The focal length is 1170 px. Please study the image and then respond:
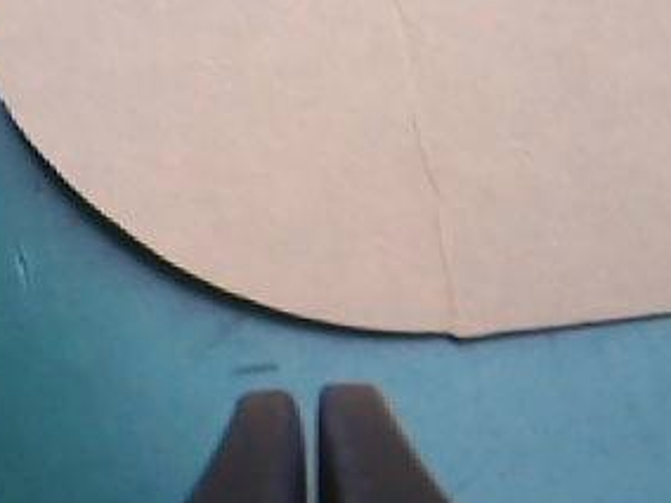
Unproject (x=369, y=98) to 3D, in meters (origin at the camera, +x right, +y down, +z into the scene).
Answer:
(0.007, -0.033, 0.250)

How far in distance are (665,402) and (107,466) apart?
0.109m

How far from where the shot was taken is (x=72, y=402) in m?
0.230

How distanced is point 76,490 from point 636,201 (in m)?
0.127

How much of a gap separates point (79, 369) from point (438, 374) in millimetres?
71

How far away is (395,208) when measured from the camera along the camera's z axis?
0.243 m

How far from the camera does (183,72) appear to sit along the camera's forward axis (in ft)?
0.819

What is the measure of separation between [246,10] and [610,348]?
0.346 ft

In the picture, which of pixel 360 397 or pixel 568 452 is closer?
pixel 360 397

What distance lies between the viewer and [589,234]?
9.61 inches

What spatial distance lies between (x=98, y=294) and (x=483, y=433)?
0.267ft

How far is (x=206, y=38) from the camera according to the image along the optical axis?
252 millimetres

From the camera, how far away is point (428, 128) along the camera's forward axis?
249 millimetres

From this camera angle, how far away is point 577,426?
234 mm

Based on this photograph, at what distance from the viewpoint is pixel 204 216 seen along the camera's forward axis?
9.47 inches

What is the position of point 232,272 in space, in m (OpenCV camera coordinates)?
(-0.021, 0.004, 0.237)

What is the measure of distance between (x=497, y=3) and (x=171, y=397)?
0.112 m

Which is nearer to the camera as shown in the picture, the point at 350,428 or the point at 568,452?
the point at 350,428

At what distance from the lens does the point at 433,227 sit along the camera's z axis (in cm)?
24.3

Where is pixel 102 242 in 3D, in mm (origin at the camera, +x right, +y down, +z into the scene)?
(-48, -2, 240)
